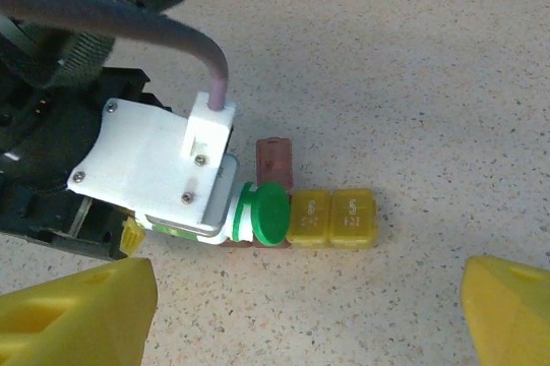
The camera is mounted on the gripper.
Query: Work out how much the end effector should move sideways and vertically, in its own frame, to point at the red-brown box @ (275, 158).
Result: The gripper should go 22 mm left and 80 mm down.
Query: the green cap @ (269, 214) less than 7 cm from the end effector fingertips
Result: nope
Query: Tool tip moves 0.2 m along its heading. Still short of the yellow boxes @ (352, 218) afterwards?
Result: nope
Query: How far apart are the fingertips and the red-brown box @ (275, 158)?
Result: 210 mm in a straight line.
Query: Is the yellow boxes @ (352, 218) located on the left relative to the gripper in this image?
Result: nope
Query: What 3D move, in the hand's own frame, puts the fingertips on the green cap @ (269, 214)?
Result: In the end effector's frame, the offset from the fingertips to the green cap @ (269, 214) is 21 mm left, 80 mm down and 126 mm forward.
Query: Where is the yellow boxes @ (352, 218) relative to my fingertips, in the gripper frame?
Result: The hand-frame displacement from the fingertips to the yellow boxes @ (352, 218) is 32 mm right, 98 mm down and 144 mm forward.
